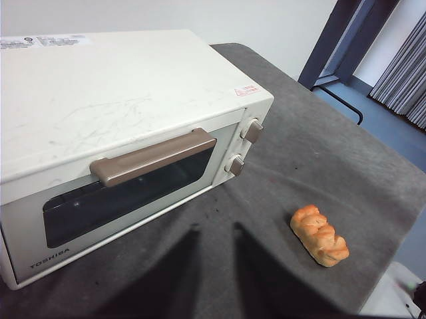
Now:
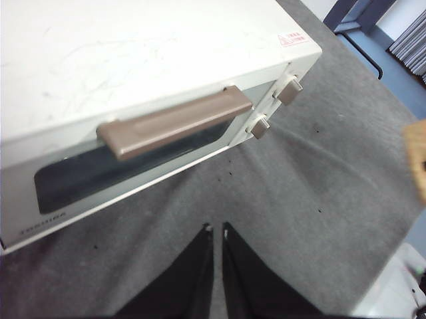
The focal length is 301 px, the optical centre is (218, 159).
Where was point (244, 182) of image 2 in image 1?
[231, 217]
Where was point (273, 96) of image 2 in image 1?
[241, 136]
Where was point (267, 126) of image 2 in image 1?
[242, 163]
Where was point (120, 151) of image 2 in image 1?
[108, 179]
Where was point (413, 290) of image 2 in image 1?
[407, 305]
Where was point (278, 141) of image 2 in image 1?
[260, 179]
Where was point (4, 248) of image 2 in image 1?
[17, 283]
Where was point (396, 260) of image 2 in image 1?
[387, 278]
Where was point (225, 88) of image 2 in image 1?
[192, 130]
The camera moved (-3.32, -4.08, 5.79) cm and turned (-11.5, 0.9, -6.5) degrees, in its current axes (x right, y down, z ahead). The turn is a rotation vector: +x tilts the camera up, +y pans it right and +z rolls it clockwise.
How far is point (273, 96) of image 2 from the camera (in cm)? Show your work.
Same point in image 1: (241, 136)
Lens distortion: small
Without the rotation = (241, 136) rotated by (11.5, -0.9, 6.5) degrees = (243, 76)
Shift in x = 243 - 273 = -30 px
Pixels from centre = 243 - 218 = 25 px
Depth = (focal length × move right - pixels from centre × move ahead) / shift = (301 × (-3.32) - 25 × 5.79) / (-30) = (-999.32 - 144.75) / (-30) = -1144.07 / (-30) = 38.1 cm
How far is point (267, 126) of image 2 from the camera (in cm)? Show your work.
Same point in image 1: (242, 163)
Lens distortion: small
Without the rotation = (242, 163) rotated by (11.5, -0.9, 6.5) degrees = (240, 105)
Shift in x = 240 - 267 = -27 px
Pixels from centre = 240 - 218 = 22 px
Depth = (focal length × move right - pixels from centre × move ahead) / shift = (301 × (-3.32) - 22 × 5.79) / (-27) = (-999.32 - 127.38) / (-27) = -1126.7 / (-27) = 41.7 cm
